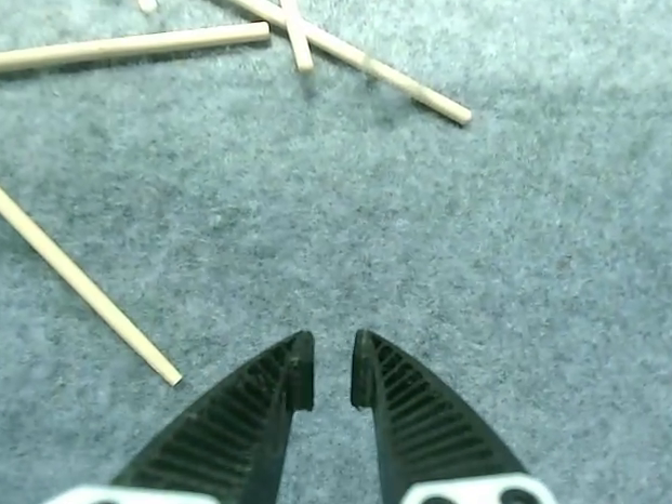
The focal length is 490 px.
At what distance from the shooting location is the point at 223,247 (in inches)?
6.92

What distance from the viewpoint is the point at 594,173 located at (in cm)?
18.9

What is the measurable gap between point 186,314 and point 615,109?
0.597ft

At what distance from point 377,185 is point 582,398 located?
111 millimetres

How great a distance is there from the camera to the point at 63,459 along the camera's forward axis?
167 millimetres

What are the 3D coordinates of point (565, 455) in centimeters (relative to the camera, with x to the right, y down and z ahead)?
(8.5, 7.6, 18.0)

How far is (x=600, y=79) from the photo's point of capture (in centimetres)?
19.3

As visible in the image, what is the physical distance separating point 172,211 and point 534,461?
0.160 metres

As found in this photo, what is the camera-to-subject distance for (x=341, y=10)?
186mm

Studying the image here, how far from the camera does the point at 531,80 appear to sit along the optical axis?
19.0 cm

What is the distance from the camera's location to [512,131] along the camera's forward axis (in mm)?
188

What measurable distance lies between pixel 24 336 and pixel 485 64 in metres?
0.194

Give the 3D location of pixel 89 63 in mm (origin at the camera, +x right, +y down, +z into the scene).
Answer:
(-88, -67, 177)

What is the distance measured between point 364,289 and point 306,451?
60 millimetres

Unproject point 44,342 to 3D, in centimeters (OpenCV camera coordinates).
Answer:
(-9.9, 3.1, 16.9)

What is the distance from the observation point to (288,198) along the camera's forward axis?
178 mm

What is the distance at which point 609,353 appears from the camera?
18.4cm

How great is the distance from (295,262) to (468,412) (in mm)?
95
